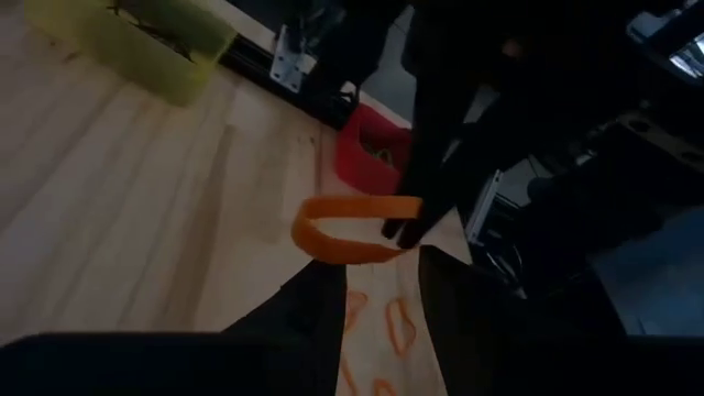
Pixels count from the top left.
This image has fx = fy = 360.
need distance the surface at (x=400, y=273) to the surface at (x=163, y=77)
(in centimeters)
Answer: About 38.1 cm, straight-line.
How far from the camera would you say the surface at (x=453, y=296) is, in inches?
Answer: 3.1 in.
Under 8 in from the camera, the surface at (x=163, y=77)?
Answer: no
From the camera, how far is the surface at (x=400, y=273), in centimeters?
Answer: The camera is 50.0 cm from the surface at (x=400, y=273).
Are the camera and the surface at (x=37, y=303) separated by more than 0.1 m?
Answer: yes
